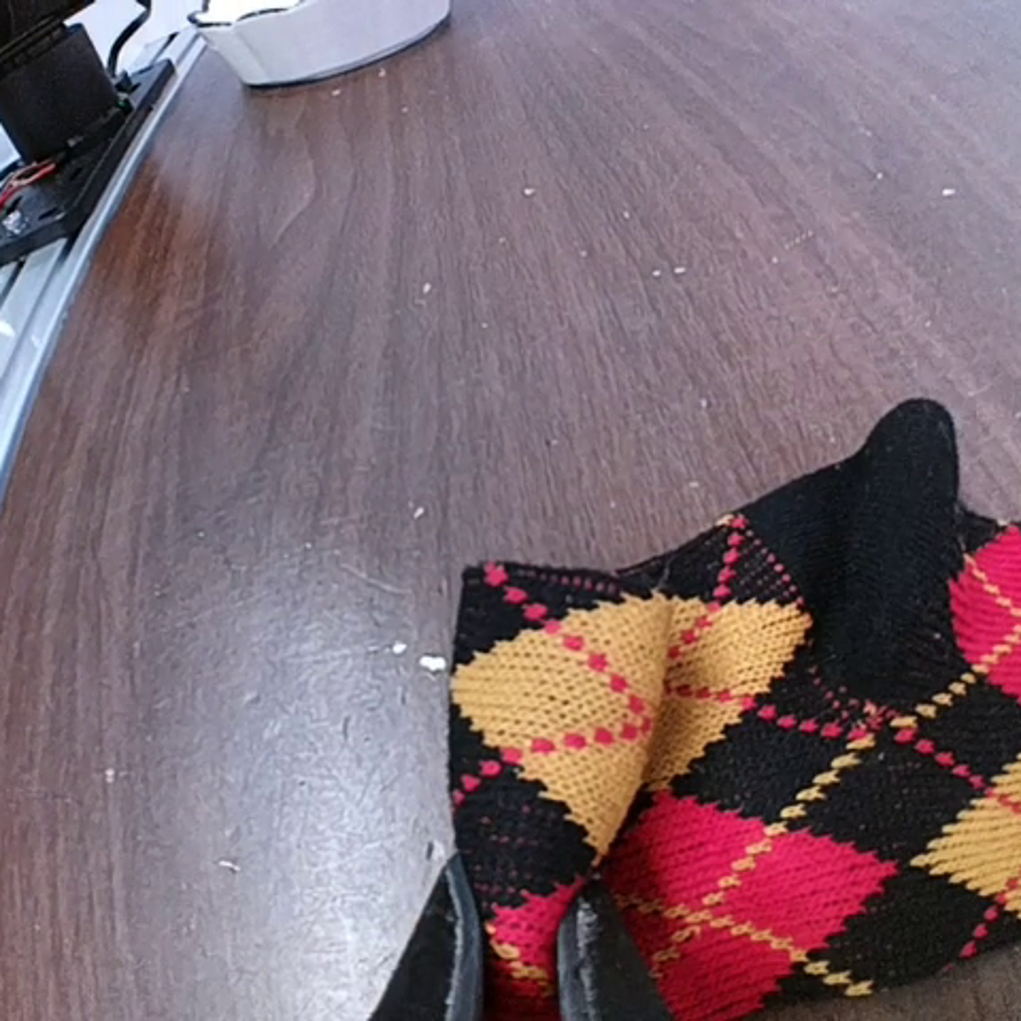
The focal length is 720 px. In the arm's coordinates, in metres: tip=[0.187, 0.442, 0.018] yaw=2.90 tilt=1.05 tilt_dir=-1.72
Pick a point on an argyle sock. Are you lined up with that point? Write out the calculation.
Argyle sock: pixel (851, 743)
Spot straight below the gripper: (522, 892)
Offset right in the picture ≈ 0.050 m
Offset up in the picture ≈ 0.016 m
Picture right, in the arm's axes = (cos(yaw), sin(yaw)) = (cos(2.90), sin(2.90)) = (-0.971, 0.239)
Picture up, in the arm's axes = (-sin(yaw), cos(yaw)) = (-0.239, -0.971)
Move = offset right × picture right + offset up × picture up = 0.050 × (-0.971, 0.239) + 0.016 × (-0.239, -0.971) = (-0.052, -0.004) m
Target = tip + move = (0.187, 0.442) + (-0.052, -0.004) = (0.135, 0.438) m
Length of the move = √((-0.052)² + (-0.004)²) = 0.052 m
Lined up (within 0.02 m)? 0.052 ≥ 0.02, so no
